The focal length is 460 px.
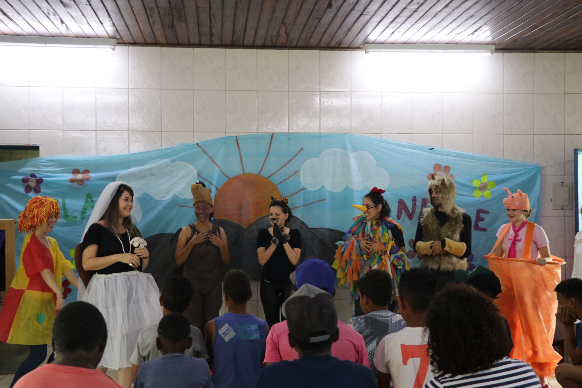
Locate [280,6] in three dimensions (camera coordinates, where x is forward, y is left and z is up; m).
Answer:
(3.56, 0.08, 1.46)

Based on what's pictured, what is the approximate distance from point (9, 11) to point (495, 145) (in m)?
4.50

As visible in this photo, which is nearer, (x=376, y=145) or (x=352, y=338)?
(x=352, y=338)

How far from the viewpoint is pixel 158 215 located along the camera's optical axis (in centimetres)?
413

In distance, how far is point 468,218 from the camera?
3.86m

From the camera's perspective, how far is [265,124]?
4453mm

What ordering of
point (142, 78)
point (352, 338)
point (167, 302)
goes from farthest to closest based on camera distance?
point (142, 78), point (167, 302), point (352, 338)

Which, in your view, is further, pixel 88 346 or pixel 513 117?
pixel 513 117

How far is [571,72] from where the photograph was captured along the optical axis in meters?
4.62

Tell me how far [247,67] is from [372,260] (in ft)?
7.28

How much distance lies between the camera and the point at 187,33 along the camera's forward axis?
4121 millimetres

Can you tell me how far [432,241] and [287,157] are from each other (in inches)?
60.0

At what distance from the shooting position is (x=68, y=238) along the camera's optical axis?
405cm

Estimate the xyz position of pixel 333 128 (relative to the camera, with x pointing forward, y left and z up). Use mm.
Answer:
(4504, -418, 645)

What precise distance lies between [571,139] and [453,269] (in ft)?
6.85

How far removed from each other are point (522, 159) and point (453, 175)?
0.80 meters

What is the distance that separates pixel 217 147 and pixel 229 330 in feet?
8.11

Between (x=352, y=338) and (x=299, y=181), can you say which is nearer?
(x=352, y=338)

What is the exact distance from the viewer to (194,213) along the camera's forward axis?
4188 mm

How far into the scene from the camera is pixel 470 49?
14.6 ft

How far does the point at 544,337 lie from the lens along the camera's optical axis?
3432 mm

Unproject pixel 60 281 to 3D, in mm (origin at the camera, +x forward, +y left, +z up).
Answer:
(3578, 1802, -683)

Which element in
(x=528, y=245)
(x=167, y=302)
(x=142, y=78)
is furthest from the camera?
(x=142, y=78)
